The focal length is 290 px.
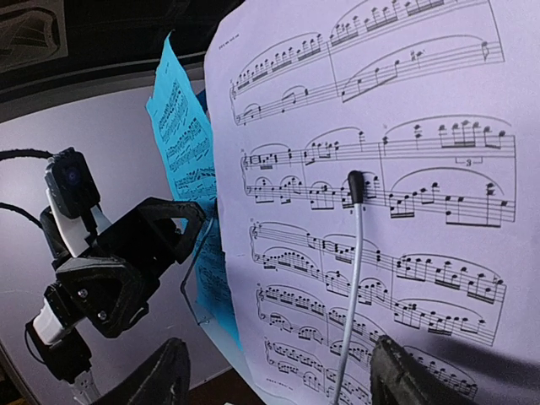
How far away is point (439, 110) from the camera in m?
0.081

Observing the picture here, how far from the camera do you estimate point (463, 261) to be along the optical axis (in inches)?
3.27

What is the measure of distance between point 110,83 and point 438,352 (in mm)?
3224

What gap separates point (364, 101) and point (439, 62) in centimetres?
3.6

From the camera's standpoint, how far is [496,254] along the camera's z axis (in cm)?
7.2

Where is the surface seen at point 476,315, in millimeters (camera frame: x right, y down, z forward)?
(73, 42, 80)

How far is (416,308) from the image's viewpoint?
10.1cm

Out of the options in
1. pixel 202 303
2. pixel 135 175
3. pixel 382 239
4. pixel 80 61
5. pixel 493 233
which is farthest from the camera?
pixel 80 61

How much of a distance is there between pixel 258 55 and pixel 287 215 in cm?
9.4

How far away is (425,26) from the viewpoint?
3.00 inches

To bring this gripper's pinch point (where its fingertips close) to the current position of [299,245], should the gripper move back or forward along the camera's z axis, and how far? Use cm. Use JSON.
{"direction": "forward", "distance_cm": 6.3}

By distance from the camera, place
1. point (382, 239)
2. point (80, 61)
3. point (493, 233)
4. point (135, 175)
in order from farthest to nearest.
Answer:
point (80, 61)
point (135, 175)
point (382, 239)
point (493, 233)

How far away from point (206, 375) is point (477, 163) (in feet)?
3.259

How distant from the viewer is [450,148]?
81 mm

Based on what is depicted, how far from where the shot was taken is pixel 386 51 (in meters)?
0.092

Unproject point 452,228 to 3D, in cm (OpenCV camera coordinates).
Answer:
(6.2, 1.0, 8.5)

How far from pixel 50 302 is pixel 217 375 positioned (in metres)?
0.712

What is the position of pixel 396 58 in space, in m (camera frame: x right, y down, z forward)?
(0.045, -0.052, 0.090)

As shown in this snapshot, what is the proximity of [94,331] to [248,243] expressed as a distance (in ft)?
2.508

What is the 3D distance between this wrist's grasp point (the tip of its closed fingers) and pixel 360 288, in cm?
5.3

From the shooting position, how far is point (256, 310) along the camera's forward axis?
0.200 meters

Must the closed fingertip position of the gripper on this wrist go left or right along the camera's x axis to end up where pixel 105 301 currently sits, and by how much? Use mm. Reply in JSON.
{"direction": "left", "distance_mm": 123}

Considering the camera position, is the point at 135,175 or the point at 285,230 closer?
the point at 285,230

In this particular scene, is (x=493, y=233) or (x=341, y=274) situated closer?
(x=493, y=233)

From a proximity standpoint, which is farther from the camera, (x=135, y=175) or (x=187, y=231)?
(x=135, y=175)

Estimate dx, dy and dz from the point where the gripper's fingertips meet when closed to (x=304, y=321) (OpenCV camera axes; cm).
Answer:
(1.7, 2.0, 7.2)

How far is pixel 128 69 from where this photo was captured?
8.351 ft
